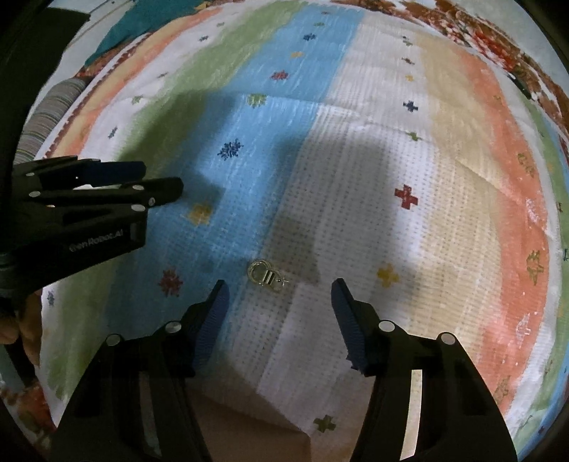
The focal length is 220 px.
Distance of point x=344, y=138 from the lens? 16 centimetres
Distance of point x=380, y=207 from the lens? 14 centimetres
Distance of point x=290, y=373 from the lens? 12 centimetres
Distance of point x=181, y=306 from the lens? 14 centimetres
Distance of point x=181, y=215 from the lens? 16 centimetres
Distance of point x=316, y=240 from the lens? 14 centimetres
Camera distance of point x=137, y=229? 8 centimetres
